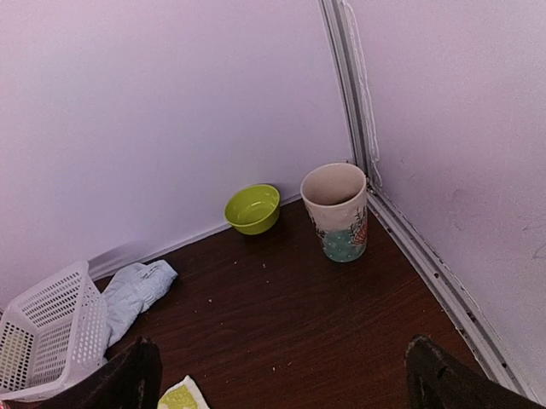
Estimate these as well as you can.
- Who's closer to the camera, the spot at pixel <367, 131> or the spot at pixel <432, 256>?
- The spot at pixel <432, 256>.
